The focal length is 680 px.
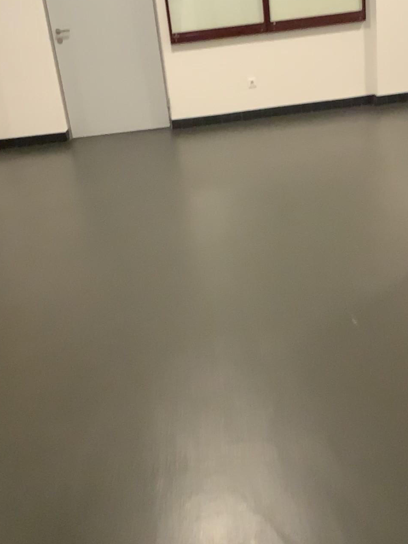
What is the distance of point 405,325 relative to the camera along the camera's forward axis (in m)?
2.68

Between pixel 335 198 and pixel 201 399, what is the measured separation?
6.94 ft

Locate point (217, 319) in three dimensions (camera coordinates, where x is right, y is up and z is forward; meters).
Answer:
(0.06, -0.20, 2.92)

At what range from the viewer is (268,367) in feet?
8.31

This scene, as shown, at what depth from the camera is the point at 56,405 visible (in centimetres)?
246

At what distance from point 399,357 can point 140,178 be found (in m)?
2.92

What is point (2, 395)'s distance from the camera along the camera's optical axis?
101 inches

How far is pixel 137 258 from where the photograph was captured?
3626 mm

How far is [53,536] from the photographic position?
1.89 m

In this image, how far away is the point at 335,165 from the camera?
4.74m

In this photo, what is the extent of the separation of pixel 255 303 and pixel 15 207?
234 cm

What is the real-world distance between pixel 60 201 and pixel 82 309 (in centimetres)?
175

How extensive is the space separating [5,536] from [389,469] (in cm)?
108

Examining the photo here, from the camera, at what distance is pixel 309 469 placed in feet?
6.60

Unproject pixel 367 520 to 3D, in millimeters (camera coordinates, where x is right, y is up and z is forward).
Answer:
(425, -645, 1810)

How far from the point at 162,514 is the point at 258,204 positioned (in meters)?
2.54

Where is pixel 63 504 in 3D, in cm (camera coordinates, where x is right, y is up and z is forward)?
(-40, -66, 200)

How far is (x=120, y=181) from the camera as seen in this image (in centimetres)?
495
